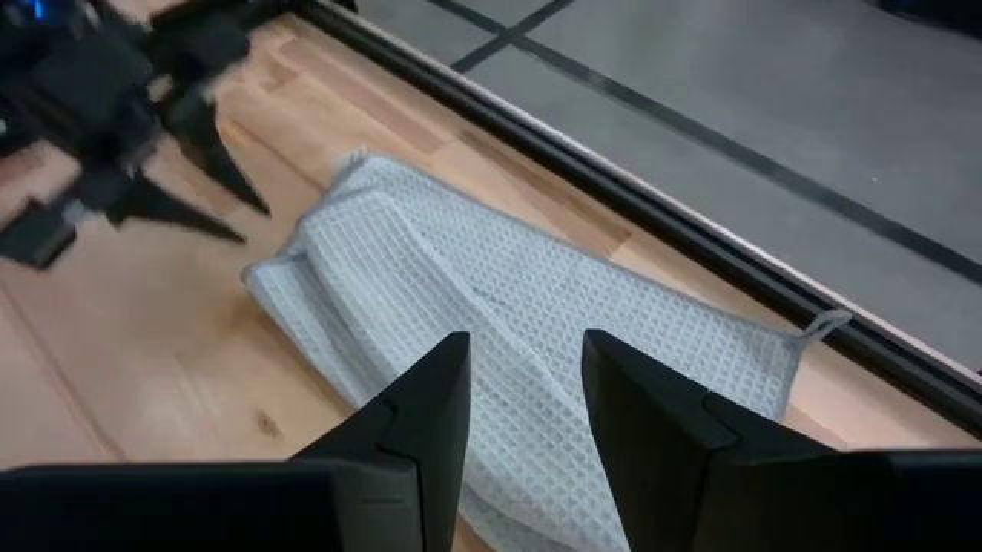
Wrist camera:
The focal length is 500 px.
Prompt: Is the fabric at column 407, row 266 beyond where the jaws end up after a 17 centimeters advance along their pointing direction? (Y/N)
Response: Y

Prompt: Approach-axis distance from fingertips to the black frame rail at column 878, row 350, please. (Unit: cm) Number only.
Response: 17.2

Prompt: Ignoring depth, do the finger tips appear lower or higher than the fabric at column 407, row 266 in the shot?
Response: lower

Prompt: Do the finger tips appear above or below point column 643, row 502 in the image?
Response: above

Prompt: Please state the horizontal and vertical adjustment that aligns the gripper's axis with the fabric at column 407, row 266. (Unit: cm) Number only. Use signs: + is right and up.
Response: (-6.7, -6.2)

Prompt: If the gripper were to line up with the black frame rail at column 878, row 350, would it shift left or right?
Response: right

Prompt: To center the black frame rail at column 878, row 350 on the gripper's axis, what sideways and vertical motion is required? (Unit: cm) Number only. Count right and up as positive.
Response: (22.8, -9.4)

